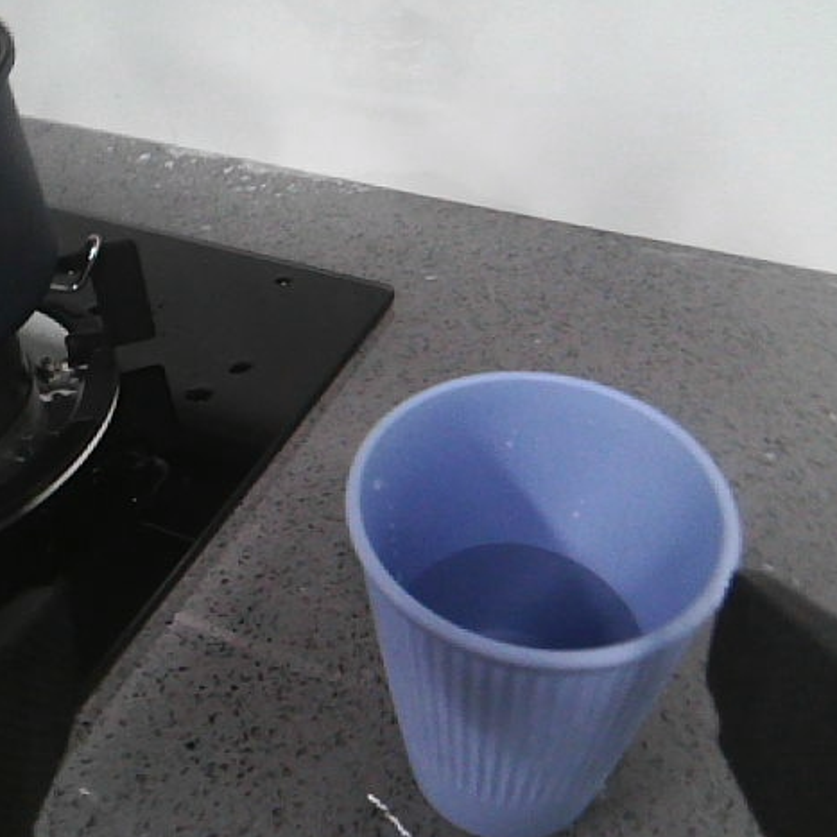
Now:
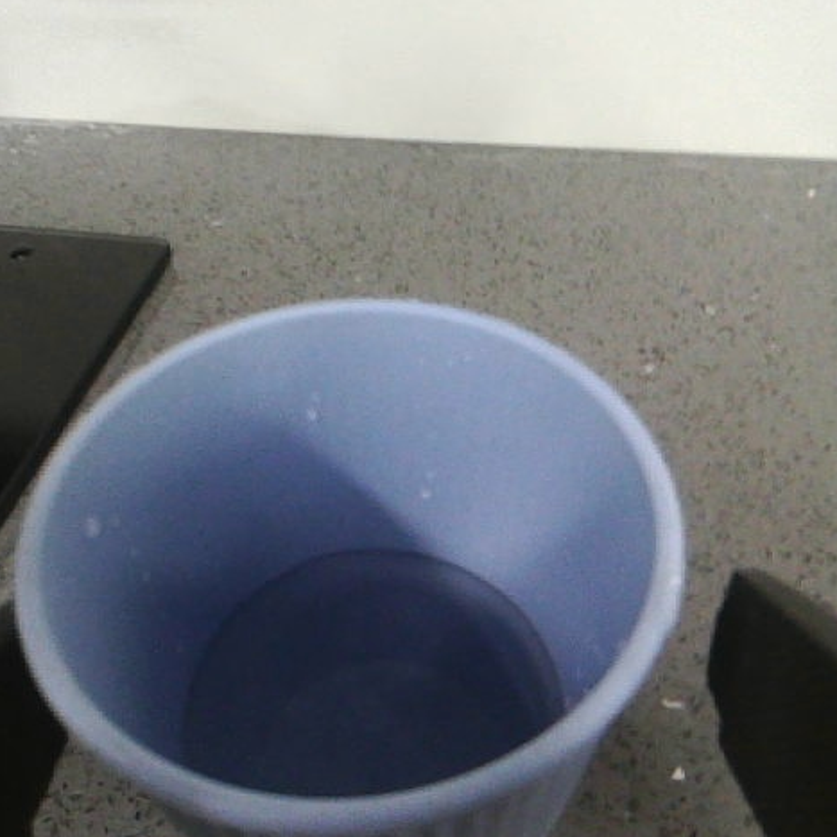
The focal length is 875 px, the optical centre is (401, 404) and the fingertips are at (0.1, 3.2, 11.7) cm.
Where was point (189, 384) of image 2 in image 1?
[439, 411]
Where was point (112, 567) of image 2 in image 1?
[384, 509]
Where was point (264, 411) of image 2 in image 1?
[480, 437]
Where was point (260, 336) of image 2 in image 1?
[487, 387]
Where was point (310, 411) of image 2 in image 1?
[509, 442]
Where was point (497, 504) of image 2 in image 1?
[624, 525]
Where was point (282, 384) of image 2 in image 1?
[494, 422]
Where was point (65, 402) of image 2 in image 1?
[308, 399]
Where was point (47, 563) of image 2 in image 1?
[363, 497]
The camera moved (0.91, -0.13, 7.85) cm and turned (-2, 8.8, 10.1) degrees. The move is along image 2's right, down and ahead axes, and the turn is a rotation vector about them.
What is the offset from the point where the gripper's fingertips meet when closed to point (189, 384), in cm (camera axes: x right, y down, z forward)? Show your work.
Same point in image 1: (439, 411)
Lens distortion: small
With the camera's turn undone = (439, 411) rotated by (2, -8.8, -10.1) degrees = (303, 386)
Parallax in x = 303 - 189 = 114 px
Pixels from centre = 303 - 401 = -98 px
Depth = (focal length * move right - pixels from centre * move ahead) / parallax = (875 * 0.91 - (-98) * 7.85) / 114 = (796.25 - (-769.3)) / 114 = 1565.55 / 114 = 13.7 cm
Right of the camera = (x - centre x) * depth / focal length = (189 - 401) * 13.7 / 875 = -3.3 cm
Down from the camera = (y - centre y) * depth / focal length = (384 - 404) * 13.7 / 875 = -0.3 cm
Offset = (right, down, depth) - fingertips = (-3.3, -0.3, 13.7) - (0.1, 3.2, 11.7) = (-3.4, -3.5, 2.0) cm
If I closed now, would that point be between the fingertips? no
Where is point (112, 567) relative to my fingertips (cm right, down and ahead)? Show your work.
Same point in image 1: (384, 509)
Lens distortion: small
With the camera's turn undone = (384, 509) rotated by (2, -8.8, -10.1) degrees = (265, 493)
Parallax in x = 265 - 112 = 153 px
Pixels from centre = 265 - 401 = -136 px
Depth = (focal length * move right - pixels from centre * move ahead) / parallax = (875 * 0.91 - (-136) * 7.85) / 153 = (796.25 - (-1067.6)) / 153 = 1863.85 / 153 = 12.2 cm
Right of the camera = (x - centre x) * depth / focal length = (112 - 401) * 12.2 / 875 = -4.0 cm
Down from the camera = (y - centre y) * depth / focal length = (567 - 404) * 12.2 / 875 = 2.3 cm
Offset = (right, down, depth) - fingertips = (-4.0, 2.3, 12.2) - (0.1, 3.2, 11.7) = (-4.1, -0.9, 0.5) cm
If I closed now, would that point be between the fingertips? maybe
